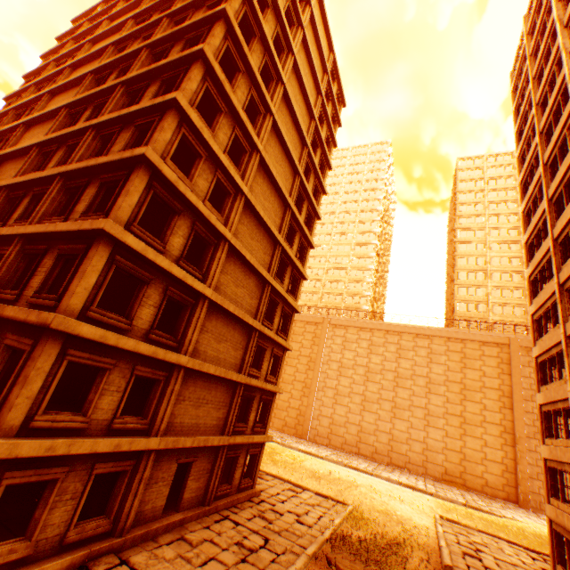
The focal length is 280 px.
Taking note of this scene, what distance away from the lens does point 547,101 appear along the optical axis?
21.3m

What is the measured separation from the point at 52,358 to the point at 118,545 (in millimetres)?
6970

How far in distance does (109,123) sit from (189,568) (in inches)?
696

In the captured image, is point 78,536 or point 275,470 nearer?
point 78,536

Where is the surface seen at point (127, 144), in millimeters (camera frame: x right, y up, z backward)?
(-6395, 5706, -11594)

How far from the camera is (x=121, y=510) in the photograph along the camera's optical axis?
9969mm

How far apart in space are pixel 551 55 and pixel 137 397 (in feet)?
105

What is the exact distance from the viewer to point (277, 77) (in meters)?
18.1

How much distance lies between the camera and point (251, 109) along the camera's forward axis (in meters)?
17.3

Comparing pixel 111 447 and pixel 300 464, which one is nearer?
pixel 111 447

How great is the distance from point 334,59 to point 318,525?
1451 inches

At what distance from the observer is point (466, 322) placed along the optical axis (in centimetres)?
4781

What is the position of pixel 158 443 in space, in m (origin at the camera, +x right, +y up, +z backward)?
(-4.82, -6.01, -10.83)

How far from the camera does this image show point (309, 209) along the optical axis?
24.1 meters

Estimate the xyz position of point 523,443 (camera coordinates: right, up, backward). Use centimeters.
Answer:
(2672, -1773, -3197)

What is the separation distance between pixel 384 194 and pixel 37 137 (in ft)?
212

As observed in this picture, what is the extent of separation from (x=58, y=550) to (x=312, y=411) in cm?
3698

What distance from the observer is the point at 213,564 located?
10148 millimetres

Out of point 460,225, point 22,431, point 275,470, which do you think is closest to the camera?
point 22,431

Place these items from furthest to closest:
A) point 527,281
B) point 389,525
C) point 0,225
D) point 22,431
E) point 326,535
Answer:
1. point 527,281
2. point 389,525
3. point 326,535
4. point 0,225
5. point 22,431

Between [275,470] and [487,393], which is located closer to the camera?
[275,470]

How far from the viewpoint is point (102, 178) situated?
35.4 feet

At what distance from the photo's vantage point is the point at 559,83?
17547 mm
